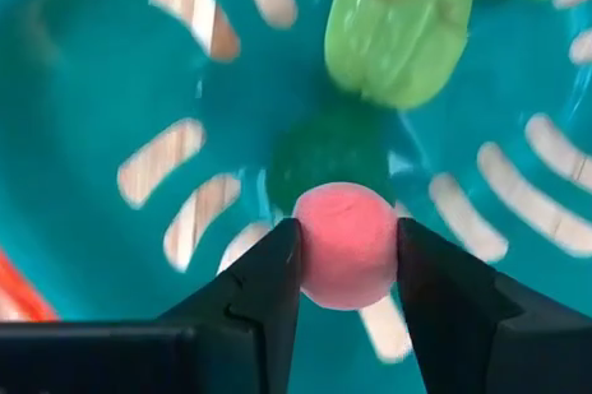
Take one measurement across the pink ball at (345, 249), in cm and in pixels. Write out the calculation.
Real size ≈ 3.2 cm
Edge pixels: (345, 182), (345, 310)
Size in pixels = 310 - 182 = 128 px
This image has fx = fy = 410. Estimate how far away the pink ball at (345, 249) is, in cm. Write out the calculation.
Depth = focal length · real size / size in pixels = 410 · 3.2 / 128 = 10.2 cm
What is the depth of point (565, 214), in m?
0.17
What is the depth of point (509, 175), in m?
0.19
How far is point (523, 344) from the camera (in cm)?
5.2
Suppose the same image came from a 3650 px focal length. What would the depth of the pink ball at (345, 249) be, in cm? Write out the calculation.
Depth = focal length · real size / size in pixels = 3650 · 3.2 / 128 = 91.2 cm
